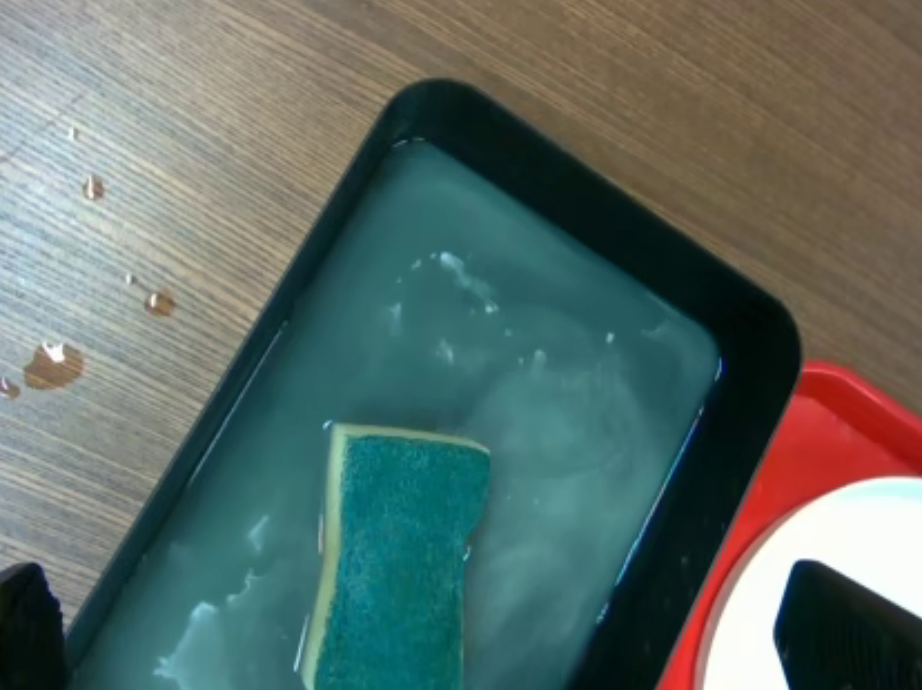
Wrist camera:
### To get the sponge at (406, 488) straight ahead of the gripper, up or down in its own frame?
Down.

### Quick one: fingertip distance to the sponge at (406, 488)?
15.4 centimeters.

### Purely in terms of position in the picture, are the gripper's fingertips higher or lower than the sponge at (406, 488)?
Lower.

